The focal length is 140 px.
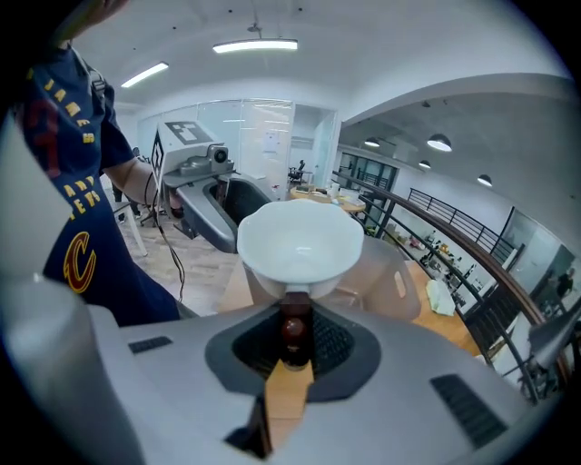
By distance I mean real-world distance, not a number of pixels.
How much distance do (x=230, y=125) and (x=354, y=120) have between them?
2646mm

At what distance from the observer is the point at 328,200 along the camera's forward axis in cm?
134.9

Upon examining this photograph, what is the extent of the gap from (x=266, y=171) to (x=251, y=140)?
76.9 cm

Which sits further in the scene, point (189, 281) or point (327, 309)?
point (189, 281)

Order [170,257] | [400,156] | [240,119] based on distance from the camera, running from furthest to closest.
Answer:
[400,156], [240,119], [170,257]

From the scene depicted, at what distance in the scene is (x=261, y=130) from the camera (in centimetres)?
251.6

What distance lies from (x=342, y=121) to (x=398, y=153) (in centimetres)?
351.8

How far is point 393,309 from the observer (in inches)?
10.05

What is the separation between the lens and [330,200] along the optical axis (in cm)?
135.7

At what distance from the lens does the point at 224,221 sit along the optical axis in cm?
11.2

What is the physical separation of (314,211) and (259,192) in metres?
0.083

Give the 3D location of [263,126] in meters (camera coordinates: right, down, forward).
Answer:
(-0.717, -2.272, 2.484)

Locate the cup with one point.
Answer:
(300,250)

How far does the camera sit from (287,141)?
267.8 centimetres

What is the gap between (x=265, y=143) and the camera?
2.655 meters

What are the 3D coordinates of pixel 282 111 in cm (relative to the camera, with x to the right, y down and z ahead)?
(-30.2, -258.0, 235.6)

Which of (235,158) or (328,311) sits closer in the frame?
(328,311)

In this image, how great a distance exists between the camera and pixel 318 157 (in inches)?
143.74
